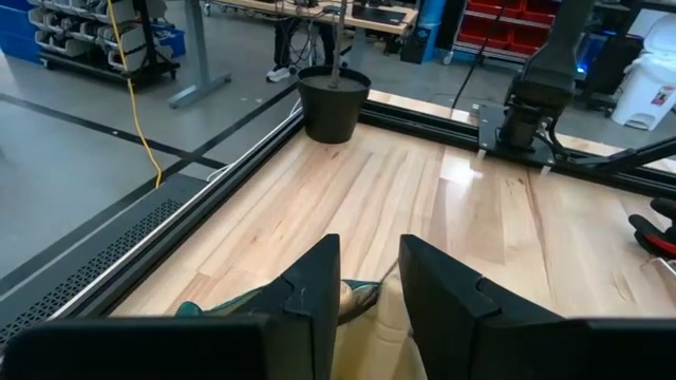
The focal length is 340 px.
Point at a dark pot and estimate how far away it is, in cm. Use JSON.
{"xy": [332, 105], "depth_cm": 52.2}
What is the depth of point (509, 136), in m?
0.586
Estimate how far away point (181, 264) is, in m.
0.344
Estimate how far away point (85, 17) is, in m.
2.336
